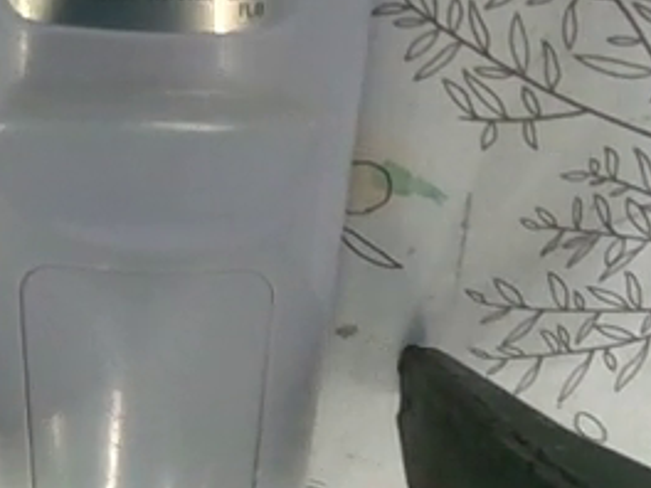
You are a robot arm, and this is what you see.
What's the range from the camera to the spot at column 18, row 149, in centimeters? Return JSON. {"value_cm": 10.2}
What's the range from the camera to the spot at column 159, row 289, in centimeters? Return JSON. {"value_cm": 11.3}
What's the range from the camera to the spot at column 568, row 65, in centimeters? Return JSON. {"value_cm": 13.0}
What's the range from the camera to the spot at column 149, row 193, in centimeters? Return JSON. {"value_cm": 10.6}
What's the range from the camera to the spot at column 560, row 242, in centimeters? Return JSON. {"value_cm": 14.5}
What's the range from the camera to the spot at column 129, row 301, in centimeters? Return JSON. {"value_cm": 11.3}
